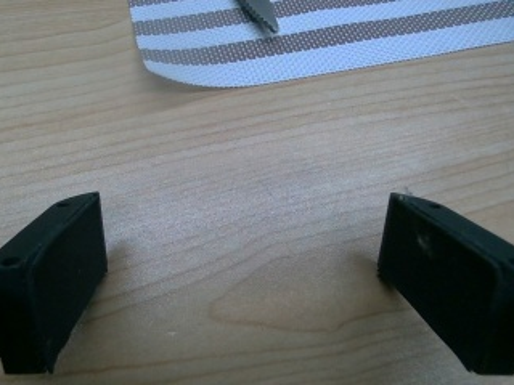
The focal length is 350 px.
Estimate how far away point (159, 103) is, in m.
0.132
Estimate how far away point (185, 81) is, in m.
0.131
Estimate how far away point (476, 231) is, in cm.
6.9
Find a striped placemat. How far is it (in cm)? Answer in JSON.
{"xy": [204, 47], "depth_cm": 14.5}
